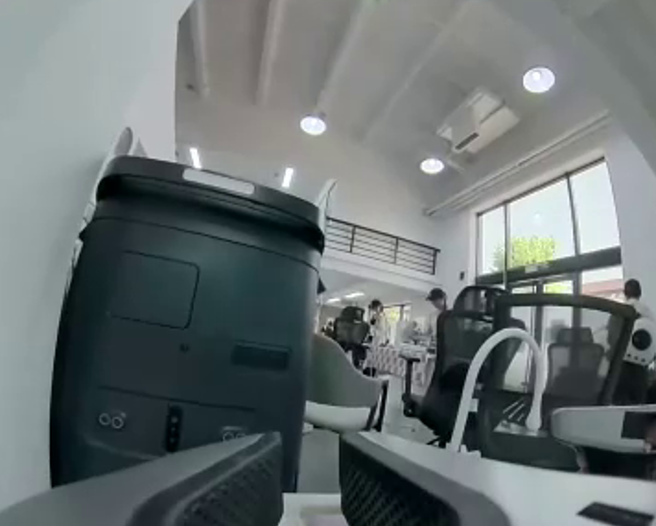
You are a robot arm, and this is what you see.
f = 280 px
What's the length of the vector from the spot at (426, 198) to the spot at (527, 113)? (in metres) Leave out the unit.
=> 2.94
Check which of the spot at (527, 113) and the spot at (417, 264) is farther from the camera.
=> spot at (417, 264)
What's nearer the camera in this picture, the spot at (457, 340) or the spot at (432, 74)?
=> spot at (457, 340)
For this image, determine the depth of the spot at (426, 198). (in metres) Leave out the unit.
=> 6.72
